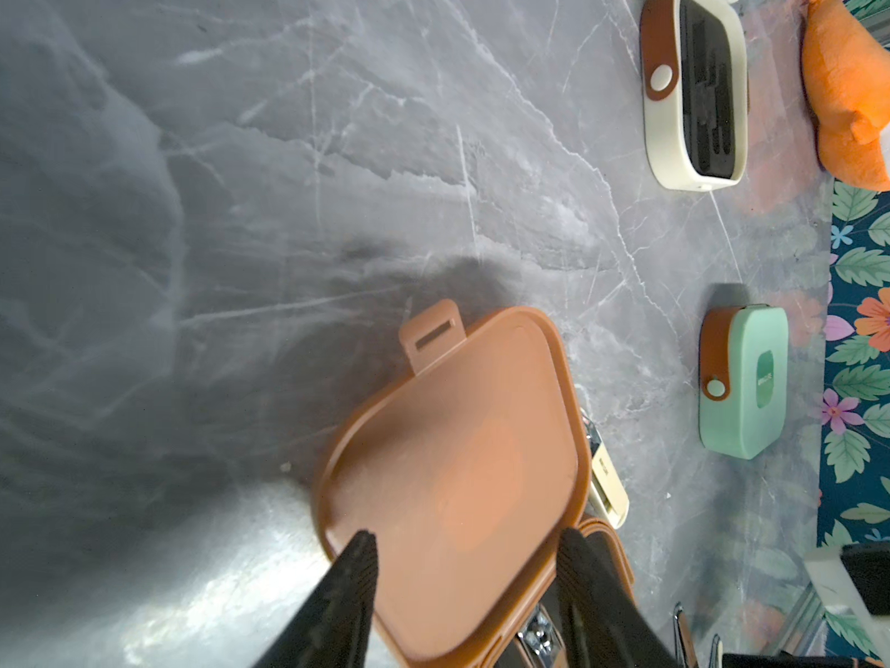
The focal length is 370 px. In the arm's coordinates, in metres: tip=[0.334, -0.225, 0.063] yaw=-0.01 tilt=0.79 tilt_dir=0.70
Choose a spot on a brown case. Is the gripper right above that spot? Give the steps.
Brown case: at (461, 462)
Where the gripper would land: (415, 504)
Gap right in the image ≈ 0.018 m
Gap up in the image ≈ 0.010 m
Image right, in the arm's axes = (cos(yaw), sin(yaw)) = (cos(-0.01), sin(-0.01)) = (1.000, -0.010)
Image up, in the arm's axes = (-sin(yaw), cos(yaw)) = (0.010, 1.000)
Move = gap right × image right + gap up × image up = 0.018 × (1.000, -0.010) + 0.010 × (0.010, 1.000) = (0.018, 0.010) m
Goal = tip + move = (0.334, -0.225) + (0.018, 0.010) = (0.352, -0.215) m
Length of the move = √(0.018² + 0.010²) = 0.021 m
Lined up (within 0.02 m)? 0.021 ≥ 0.02, so no
